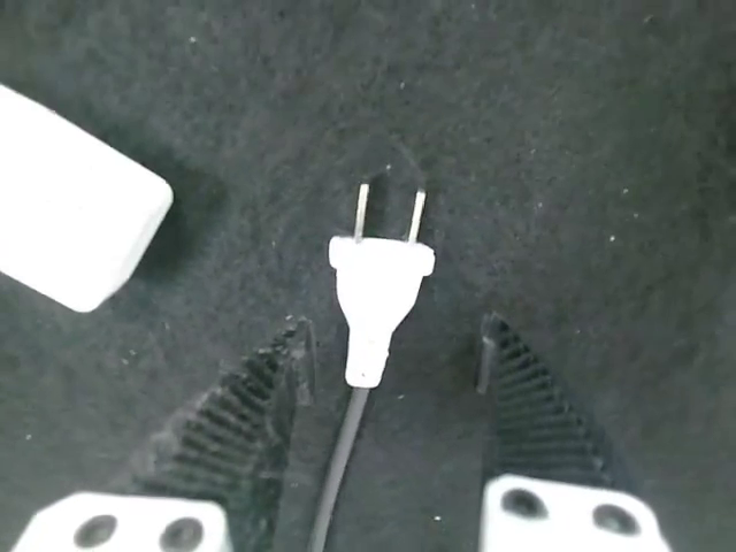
**Question:** What's the distance from my viewpoint to the white socket block @ 69,219? Use a full sentence.
**Answer:** Relative to the camera, the white socket block @ 69,219 sits at a depth of 11 cm.

**Question:** the depth at pixel 550,531? Use a full sentence.
**Answer:** The estimated depth of pixel 550,531 from the camera is 7 cm.

**Question:** What depth does the camera see the tabletop @ 576,138 at? Use a full sentence.
**Answer:** From the lens, the tabletop @ 576,138 is about 12 cm away.

**Question:** How far from the camera would you say pixel 144,374 is? Use a full sentence.
**Answer:** The range from the camera to pixel 144,374 is 14 cm.

